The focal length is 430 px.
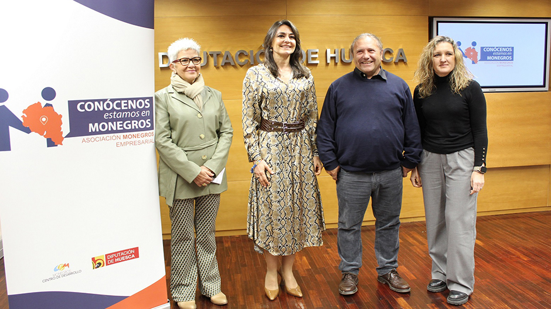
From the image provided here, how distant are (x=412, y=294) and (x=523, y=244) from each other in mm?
1650

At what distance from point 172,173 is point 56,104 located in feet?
2.94

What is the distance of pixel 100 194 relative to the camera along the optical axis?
7.33 feet

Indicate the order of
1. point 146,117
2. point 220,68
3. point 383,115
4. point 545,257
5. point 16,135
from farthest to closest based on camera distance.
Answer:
1. point 220,68
2. point 545,257
3. point 383,115
4. point 146,117
5. point 16,135

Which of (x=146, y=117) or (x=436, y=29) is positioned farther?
(x=436, y=29)

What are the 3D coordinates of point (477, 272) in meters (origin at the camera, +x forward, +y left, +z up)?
(3.40, -1.60, -0.94)

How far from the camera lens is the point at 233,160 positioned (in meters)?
4.48

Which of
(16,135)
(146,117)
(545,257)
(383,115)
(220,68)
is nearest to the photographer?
(16,135)

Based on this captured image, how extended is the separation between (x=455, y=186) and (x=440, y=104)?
55 cm

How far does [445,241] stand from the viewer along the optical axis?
10.0 ft

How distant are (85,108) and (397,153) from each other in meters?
1.97

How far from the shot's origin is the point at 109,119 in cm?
221

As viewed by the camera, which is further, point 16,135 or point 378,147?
point 378,147

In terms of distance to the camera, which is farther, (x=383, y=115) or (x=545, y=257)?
(x=545, y=257)

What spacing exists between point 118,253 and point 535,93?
471cm

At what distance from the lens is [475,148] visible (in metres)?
2.82

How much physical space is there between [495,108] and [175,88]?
3685mm

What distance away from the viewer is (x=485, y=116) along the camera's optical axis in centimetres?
276

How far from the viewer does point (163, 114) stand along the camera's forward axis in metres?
2.70

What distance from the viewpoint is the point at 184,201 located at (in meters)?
2.83

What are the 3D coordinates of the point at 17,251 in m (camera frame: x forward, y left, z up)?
(2.01, 1.21, -0.46)

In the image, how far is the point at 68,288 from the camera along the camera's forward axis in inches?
85.3

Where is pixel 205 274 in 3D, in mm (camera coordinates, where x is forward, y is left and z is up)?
(3006, 490, -837)
